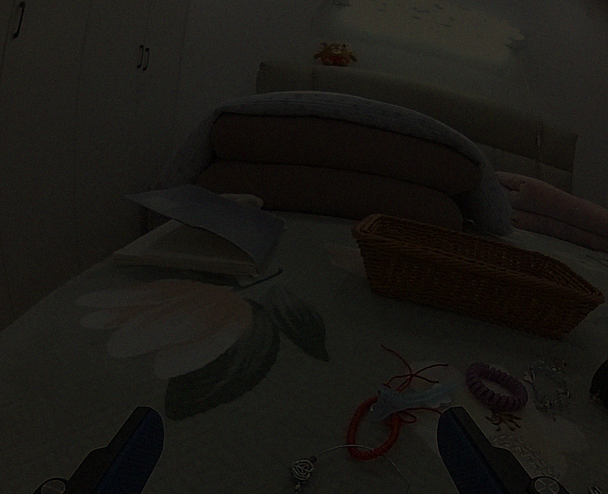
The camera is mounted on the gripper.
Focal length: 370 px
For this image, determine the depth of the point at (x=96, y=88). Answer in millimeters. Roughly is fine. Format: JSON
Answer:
{"result_mm": 1214}
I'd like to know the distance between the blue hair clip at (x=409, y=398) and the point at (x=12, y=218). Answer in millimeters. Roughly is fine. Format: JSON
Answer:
{"result_mm": 1188}
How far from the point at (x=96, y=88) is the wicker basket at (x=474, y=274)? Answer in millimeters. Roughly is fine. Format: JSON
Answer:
{"result_mm": 1497}
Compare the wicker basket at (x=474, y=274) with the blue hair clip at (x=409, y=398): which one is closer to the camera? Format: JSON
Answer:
{"result": "blue hair clip"}
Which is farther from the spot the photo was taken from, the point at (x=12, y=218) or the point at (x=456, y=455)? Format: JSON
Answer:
{"result": "point at (x=12, y=218)"}
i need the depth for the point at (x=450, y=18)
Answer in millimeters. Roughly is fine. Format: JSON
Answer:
{"result_mm": 1745}
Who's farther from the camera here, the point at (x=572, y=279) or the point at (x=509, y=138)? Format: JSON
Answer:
{"result": "point at (x=509, y=138)"}
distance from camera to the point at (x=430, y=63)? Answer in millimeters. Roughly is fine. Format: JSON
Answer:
{"result_mm": 1884}
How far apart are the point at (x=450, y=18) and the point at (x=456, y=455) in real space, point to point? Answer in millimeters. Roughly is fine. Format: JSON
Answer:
{"result_mm": 2347}
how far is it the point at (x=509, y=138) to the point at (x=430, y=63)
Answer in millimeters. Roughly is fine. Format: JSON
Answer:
{"result_mm": 619}
